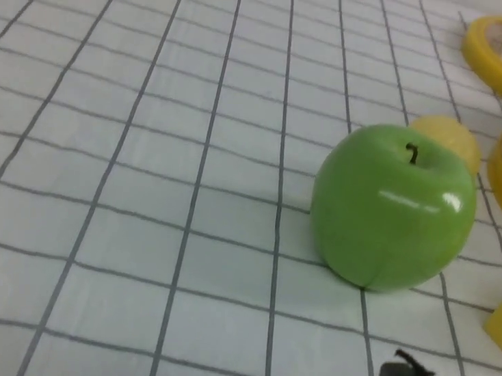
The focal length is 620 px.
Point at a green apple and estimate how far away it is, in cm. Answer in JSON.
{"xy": [394, 186], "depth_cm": 27.5}
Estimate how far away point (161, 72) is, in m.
0.42
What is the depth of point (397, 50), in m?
0.56
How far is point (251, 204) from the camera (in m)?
0.34
